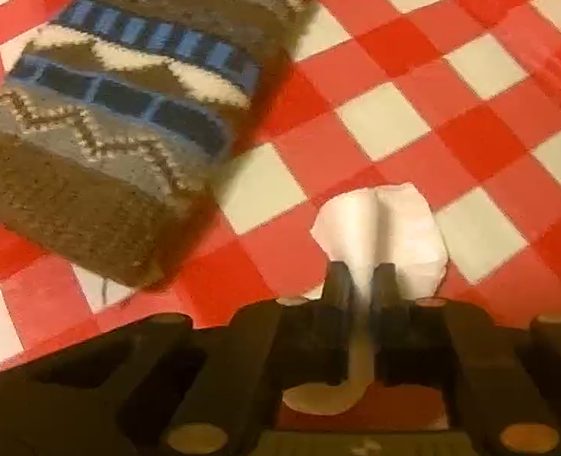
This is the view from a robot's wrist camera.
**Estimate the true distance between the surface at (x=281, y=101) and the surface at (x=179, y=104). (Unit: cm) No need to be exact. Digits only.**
5

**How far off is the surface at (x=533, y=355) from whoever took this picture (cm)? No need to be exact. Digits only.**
9

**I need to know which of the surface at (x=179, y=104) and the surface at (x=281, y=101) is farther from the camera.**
surface at (x=281, y=101)

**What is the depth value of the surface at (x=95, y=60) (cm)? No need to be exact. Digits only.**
19

